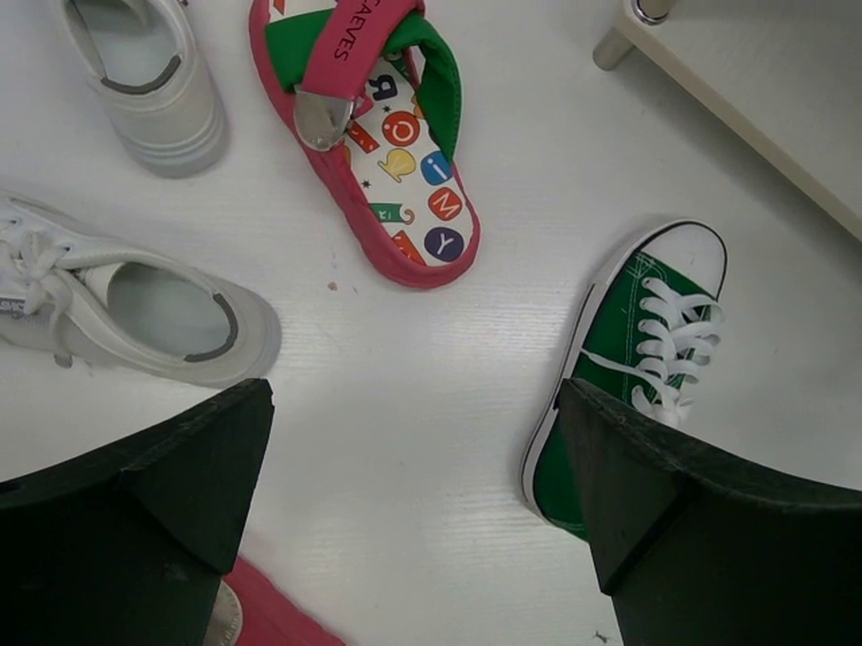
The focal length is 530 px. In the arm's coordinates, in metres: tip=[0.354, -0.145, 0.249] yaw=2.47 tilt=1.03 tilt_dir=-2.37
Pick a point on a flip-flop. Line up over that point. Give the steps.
Flip-flop: pixel (404, 202)
Where the gripper would land: (359, 395)
Error right in the image ≈ 0.026 m
Error up in the image ≈ 0.129 m
Image right, in the arm's axes = (cos(yaw), sin(yaw)) = (cos(2.47), sin(2.47)) = (-0.783, 0.622)
Image up, in the arm's axes = (-sin(yaw), cos(yaw)) = (-0.622, -0.783)
Move = error right × image right + error up × image up = 0.026 × (-0.783, 0.622) + 0.129 × (-0.622, -0.783) = (-0.101, -0.085) m
New position = tip + move = (0.354, -0.145) + (-0.101, -0.085) = (0.253, -0.230) m
Distance to move = √((-0.101)² + (-0.085)²) = 0.132 m
Already lined up (within 0.02 m)? 0.132 ≥ 0.02, so no
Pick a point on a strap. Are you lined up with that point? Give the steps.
Strap: pixel (353, 47)
Where the gripper would land: (359, 395)
Error right in the image ≈ -0.012 m
Error up in the image ≈ 0.208 m
Image right, in the arm's axes = (cos(yaw), sin(yaw)) = (cos(2.47), sin(2.47)) = (-0.783, 0.622)
Image up, in the arm's axes = (-sin(yaw), cos(yaw)) = (-0.622, -0.783)
Move = error right × image right + error up × image up = -0.012 × (-0.783, 0.622) + 0.208 × (-0.622, -0.783) = (-0.120, -0.170) m
New position = tip + move = (0.354, -0.145) + (-0.120, -0.170) = (0.234, -0.315) m
Distance to move = √((-0.120)² + (-0.170)²) = 0.208 m
Lined up (within 0.02 m)? 0.208 ≥ 0.02, so no
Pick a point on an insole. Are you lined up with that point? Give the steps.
Insole: pixel (427, 222)
Where the gripper would land: (359, 395)
Error right in the image ≈ 0.043 m
Error up in the image ≈ 0.117 m
Image right, in the arm's axes = (cos(yaw), sin(yaw)) = (cos(2.47), sin(2.47)) = (-0.783, 0.622)
Image up, in the arm's axes = (-sin(yaw), cos(yaw)) = (-0.622, -0.783)
Move = error right × image right + error up × image up = 0.043 × (-0.783, 0.622) + 0.117 × (-0.622, -0.783) = (-0.106, -0.065) m
New position = tip + move = (0.354, -0.145) + (-0.106, -0.065) = (0.248, -0.210) m
Distance to move = √((-0.106)² + (-0.065)²) = 0.124 m
Lined up (within 0.02 m)? 0.124 ≥ 0.02, so no
